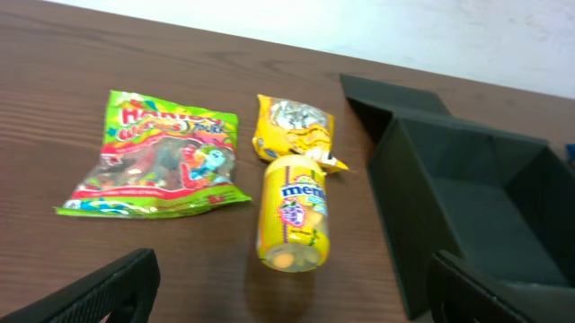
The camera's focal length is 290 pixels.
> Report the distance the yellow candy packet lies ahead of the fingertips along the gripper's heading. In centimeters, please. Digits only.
24.1
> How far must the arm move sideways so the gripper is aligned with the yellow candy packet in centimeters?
right: 0.5
